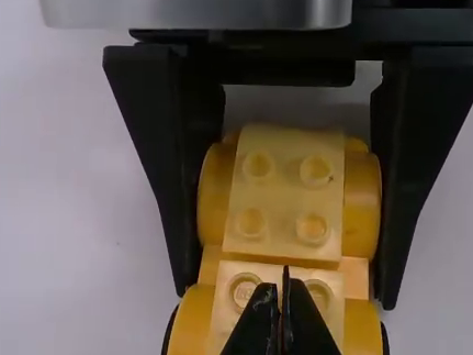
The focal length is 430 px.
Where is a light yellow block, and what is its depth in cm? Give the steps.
Position in the image: (284, 207)
Opposite edges: (281, 257), (294, 129)
Apparent size = √((294 − 281)² + (257 − 129)²) = 129 px
Physical size ≈ 3.9 cm
Depth = focal length × physical size ÷ apparent size = 430 × 3.9 ÷ 129 = 13.0 cm
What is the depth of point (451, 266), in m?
0.148
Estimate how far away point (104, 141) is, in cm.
17.7
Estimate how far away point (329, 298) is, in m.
0.112
